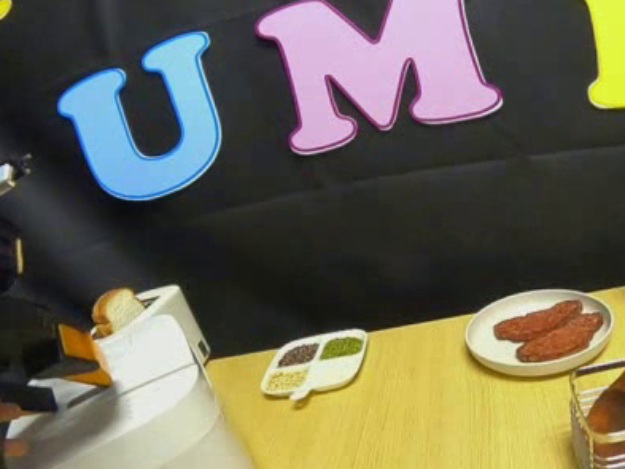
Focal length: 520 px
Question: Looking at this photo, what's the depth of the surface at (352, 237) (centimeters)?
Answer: about 87.6 centimeters

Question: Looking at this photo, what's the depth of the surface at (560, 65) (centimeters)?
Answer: about 73.9 centimeters

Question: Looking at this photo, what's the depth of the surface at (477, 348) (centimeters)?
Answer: about 63.1 centimeters

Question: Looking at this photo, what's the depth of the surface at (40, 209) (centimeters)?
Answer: about 94.2 centimeters

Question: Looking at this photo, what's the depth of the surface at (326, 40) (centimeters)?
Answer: about 79.0 centimeters

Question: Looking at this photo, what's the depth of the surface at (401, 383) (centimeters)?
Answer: about 62.2 centimeters

